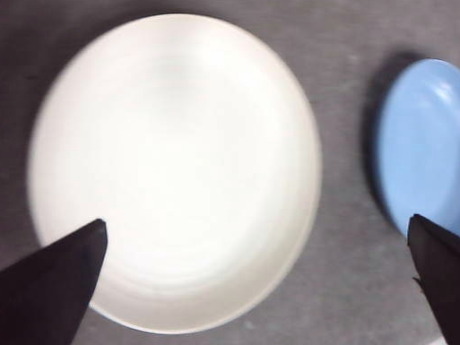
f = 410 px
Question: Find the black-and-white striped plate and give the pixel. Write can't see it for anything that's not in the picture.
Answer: can't see it

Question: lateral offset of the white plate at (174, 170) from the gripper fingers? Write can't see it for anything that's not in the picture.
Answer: left 0.060 m

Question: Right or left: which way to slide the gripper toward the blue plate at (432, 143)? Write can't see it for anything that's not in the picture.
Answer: right

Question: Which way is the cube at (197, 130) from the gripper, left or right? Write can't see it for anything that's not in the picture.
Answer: can't see it

